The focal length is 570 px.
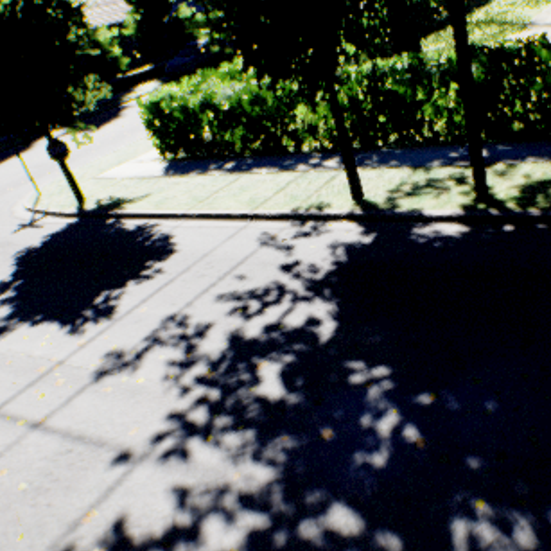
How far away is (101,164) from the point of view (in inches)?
743

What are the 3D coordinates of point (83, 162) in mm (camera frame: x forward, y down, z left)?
(20441, -3678, 6018)

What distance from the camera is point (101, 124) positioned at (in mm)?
26692

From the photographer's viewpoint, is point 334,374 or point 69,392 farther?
point 69,392

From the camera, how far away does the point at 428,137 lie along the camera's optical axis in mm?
12607

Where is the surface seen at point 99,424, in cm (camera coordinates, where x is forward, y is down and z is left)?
(686, 167, 188)

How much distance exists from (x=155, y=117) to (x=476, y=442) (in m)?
13.6

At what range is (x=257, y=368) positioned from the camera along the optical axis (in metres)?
6.81

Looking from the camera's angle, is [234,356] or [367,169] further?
[367,169]

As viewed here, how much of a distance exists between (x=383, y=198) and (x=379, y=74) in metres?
3.95

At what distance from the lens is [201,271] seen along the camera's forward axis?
9.77 m

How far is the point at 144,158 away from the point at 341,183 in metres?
8.51

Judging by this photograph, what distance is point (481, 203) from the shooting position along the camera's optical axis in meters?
8.65

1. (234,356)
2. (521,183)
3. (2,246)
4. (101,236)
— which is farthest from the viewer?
(2,246)

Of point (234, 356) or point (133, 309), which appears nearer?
point (234, 356)

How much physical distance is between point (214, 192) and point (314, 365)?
734 centimetres

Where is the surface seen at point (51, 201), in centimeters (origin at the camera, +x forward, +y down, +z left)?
(1628, -188, 557)

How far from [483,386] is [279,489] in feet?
7.00

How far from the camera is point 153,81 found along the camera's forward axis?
1420 inches

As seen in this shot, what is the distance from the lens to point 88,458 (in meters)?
6.37

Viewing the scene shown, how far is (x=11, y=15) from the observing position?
41.0 feet

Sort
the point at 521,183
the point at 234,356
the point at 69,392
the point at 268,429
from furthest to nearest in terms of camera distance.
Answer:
the point at 521,183 > the point at 69,392 > the point at 234,356 > the point at 268,429

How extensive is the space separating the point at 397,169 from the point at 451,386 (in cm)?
653
